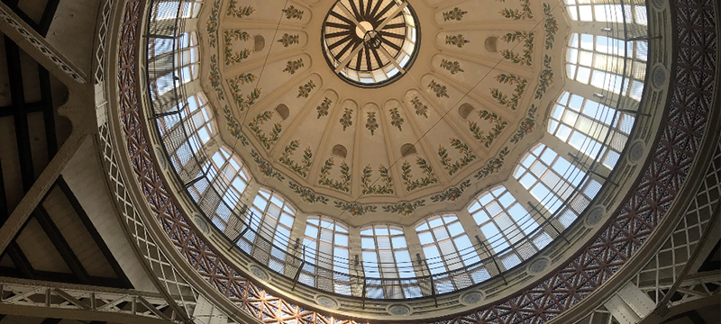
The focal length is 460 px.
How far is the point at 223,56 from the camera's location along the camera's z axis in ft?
70.7

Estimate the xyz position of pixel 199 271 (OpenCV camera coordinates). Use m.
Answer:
(-4.94, 3.36, 14.22)

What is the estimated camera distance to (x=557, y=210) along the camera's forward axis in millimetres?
18125

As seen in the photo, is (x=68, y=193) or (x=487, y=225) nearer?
(x=68, y=193)

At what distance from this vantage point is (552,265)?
1603cm

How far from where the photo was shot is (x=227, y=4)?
2088 centimetres

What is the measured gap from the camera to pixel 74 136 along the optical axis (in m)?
11.2

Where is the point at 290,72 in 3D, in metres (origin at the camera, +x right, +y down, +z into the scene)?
(-3.66, -4.70, 24.30)

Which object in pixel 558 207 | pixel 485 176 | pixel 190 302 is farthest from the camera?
pixel 485 176

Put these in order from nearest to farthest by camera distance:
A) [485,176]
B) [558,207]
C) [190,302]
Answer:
[190,302] < [558,207] < [485,176]

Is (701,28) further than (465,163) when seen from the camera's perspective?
No

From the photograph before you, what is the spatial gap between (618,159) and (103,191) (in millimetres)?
16437

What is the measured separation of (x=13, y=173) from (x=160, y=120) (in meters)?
4.68

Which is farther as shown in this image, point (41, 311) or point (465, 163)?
point (465, 163)

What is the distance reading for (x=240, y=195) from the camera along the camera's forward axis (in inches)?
771

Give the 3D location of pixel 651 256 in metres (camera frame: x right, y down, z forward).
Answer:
(8.37, 2.74, 13.35)

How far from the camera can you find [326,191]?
23.0 meters

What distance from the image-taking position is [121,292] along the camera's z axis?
1198 centimetres

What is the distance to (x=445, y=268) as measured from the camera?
1908 cm

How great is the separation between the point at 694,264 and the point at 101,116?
15.5 metres

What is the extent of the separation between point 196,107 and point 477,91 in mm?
13981

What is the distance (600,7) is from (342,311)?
1524 cm

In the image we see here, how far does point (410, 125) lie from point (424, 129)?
0.79 m
